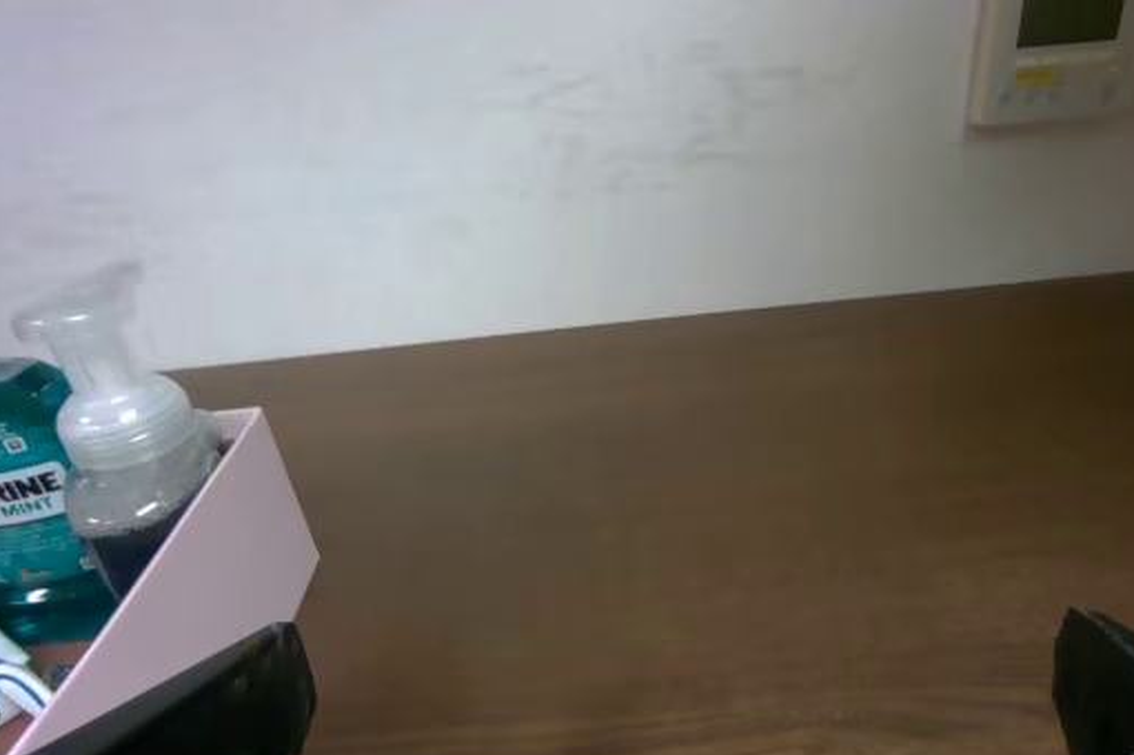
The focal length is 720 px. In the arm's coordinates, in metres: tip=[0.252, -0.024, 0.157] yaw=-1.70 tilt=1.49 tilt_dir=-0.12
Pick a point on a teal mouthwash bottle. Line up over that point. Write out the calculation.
Teal mouthwash bottle: at (18, 547)
Where the gripper would land: below the picture
Gap right in the picture ≈ -0.281 m
Gap up in the picture ≈ 0.166 m
Picture right, in the arm's axes = (cos(yaw), sin(yaw)) = (cos(-1.70), sin(-1.70)) = (-0.129, -0.992)
Picture up, in the arm's axes = (-sin(yaw), cos(yaw)) = (0.992, -0.129)
Move = gap right × picture right + gap up × picture up = -0.281 × (-0.129, -0.992) + 0.166 × (0.992, -0.129) = (0.201, 0.257) m
Goal = tip + move = (0.252, -0.024) + (0.201, 0.257) = (0.453, 0.233) m
Distance to move = √(0.201² + 0.257²) = 0.326 m
Lined up to begin with (within 0.02 m)? 0.326 ≥ 0.02, so no
